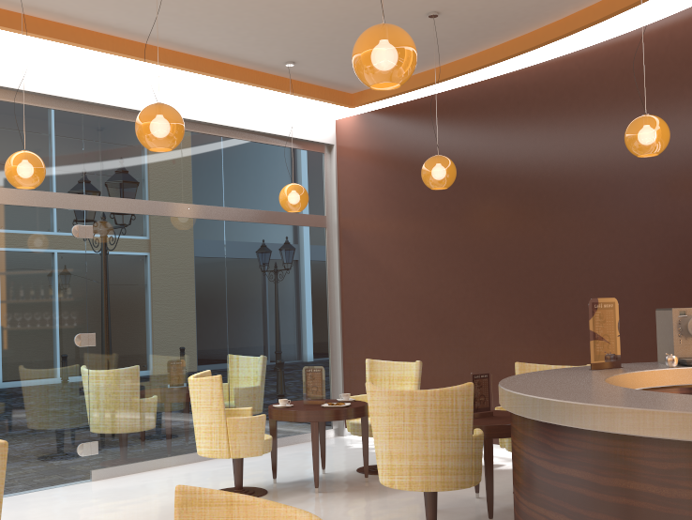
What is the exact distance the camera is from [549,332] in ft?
26.0

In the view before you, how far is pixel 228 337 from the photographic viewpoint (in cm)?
880

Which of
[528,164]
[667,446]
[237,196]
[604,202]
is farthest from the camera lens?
[237,196]

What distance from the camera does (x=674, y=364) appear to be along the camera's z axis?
484 cm

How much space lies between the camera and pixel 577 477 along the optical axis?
3.31 metres

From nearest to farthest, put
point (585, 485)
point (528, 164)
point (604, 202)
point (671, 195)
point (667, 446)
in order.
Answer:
point (667, 446) → point (585, 485) → point (671, 195) → point (604, 202) → point (528, 164)

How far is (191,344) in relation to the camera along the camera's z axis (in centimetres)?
844

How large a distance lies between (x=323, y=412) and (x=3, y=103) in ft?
12.6

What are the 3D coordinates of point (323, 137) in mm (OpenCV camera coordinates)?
(-264, -1451, 9938)

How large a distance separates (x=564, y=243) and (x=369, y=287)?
8.54 feet

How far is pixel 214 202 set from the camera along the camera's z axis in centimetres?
878

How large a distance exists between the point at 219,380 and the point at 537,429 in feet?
11.3

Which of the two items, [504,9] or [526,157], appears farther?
[526,157]

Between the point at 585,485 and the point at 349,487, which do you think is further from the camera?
the point at 349,487

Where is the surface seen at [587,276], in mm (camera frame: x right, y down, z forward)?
(2185, 151, 7585)

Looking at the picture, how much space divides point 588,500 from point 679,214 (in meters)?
4.15

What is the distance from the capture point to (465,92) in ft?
28.7

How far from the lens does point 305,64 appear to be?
8.49 meters

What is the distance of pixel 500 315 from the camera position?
8.36m

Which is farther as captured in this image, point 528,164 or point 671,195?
point 528,164

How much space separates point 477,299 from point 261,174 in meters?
2.77

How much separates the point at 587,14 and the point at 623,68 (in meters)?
0.56

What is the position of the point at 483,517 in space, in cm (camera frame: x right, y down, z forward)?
(97, 182, 584)
